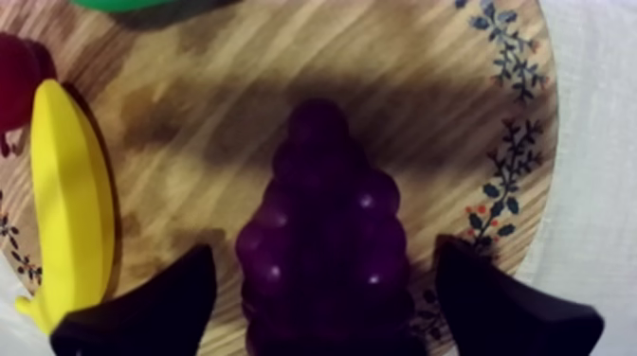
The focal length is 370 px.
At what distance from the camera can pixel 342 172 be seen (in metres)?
0.110

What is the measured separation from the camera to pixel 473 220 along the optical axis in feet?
0.468

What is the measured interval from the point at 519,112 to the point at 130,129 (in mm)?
168

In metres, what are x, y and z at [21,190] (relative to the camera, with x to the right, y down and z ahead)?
(-0.179, 0.006, 0.167)

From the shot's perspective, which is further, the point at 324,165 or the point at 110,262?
the point at 110,262

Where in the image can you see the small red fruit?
[18,80]

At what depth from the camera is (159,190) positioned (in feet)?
0.528

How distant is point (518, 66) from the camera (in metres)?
0.121

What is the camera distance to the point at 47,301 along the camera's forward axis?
14.4 centimetres

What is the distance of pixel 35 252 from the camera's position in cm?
17.8

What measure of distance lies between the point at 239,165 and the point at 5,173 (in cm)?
15.9

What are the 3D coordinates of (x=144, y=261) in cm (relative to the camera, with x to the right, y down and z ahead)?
(-9.2, 4.3, 17.5)

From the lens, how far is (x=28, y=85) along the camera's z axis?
126 millimetres

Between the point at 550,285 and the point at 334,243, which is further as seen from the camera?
the point at 550,285

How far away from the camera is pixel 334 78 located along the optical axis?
138 mm

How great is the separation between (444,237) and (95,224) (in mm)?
155

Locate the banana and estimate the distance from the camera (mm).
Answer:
(70,189), 131 mm

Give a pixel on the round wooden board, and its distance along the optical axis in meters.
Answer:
(190,58), 0.141 meters

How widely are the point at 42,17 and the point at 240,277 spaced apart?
17.4cm

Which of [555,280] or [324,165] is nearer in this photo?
[324,165]
